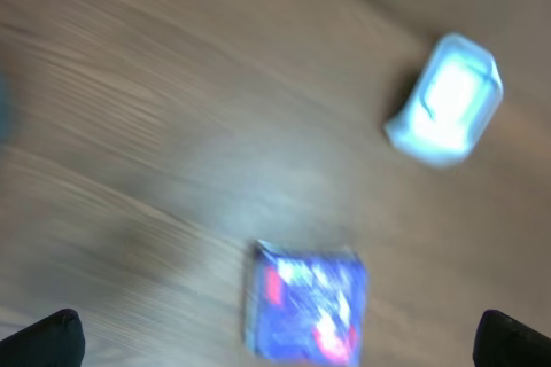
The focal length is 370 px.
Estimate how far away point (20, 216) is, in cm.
39.9
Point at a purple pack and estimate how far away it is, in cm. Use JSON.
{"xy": [308, 284], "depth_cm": 41.8}
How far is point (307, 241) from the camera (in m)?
0.48
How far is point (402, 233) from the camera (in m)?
0.51
